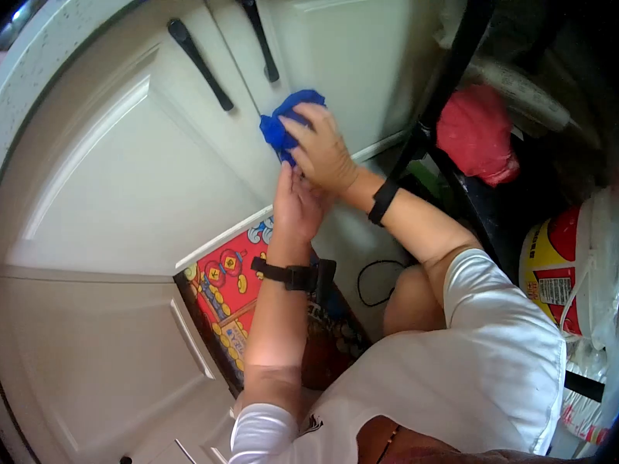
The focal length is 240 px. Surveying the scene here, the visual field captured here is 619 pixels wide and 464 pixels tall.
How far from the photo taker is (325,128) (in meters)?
0.304

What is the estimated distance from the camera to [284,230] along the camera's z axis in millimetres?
359

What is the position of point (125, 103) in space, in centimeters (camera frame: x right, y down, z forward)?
(-16.9, -12.7, 14.9)

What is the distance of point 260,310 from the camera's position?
33.3 cm

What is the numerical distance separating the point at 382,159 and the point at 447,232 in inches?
18.19

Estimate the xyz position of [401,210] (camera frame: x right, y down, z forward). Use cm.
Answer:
(13.5, -3.3, 33.3)

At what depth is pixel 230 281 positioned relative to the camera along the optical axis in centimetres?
75.5

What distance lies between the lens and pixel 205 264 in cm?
77.8

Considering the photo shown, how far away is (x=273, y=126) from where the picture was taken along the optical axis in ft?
0.995

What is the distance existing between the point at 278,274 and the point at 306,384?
1.738 ft

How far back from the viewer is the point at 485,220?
28.6 centimetres

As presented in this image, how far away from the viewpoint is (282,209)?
364mm

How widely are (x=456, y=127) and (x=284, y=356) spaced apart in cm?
40.0

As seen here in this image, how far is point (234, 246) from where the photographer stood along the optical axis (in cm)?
77.7

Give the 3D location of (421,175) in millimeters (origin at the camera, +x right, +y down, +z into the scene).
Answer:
(267, -137, 512)

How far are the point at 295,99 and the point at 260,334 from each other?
1.101 ft
